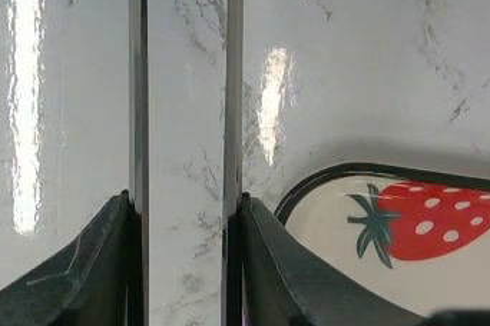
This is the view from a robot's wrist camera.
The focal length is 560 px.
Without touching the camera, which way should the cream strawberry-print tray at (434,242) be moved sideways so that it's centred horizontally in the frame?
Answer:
Left.
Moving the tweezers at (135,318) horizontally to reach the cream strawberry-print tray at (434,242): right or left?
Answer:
Right.
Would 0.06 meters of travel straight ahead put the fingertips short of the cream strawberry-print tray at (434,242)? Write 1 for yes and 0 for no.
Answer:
1
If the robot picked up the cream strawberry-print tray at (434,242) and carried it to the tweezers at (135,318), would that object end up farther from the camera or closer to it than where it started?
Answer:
Closer.
